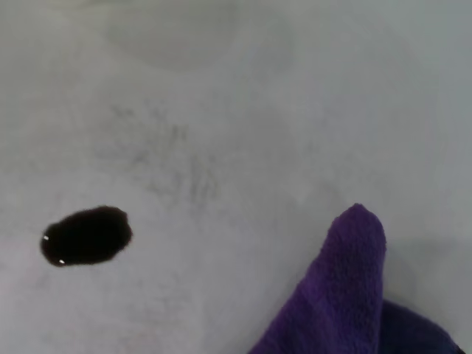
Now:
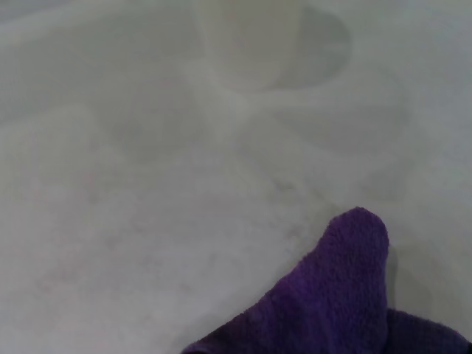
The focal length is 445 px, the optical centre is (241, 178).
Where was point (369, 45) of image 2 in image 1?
out of view
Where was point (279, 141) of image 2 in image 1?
[117, 75]
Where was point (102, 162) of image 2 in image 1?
out of view
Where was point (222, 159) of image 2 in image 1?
[57, 100]
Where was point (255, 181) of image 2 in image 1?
[96, 120]
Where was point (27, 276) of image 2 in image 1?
out of view
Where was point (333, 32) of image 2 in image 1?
out of view
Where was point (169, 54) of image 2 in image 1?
out of view
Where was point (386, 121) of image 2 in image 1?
[222, 45]
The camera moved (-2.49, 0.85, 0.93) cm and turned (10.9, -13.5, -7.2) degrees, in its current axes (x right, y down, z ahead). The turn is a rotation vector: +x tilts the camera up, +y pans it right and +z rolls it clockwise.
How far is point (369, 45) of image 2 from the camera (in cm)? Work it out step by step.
Match in image 1: out of view, so can't triangulate
Depth ~ 28.9 cm
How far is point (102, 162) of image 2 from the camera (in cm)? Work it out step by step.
Match in image 1: out of view, so can't triangulate
Depth ~ 25.4 cm
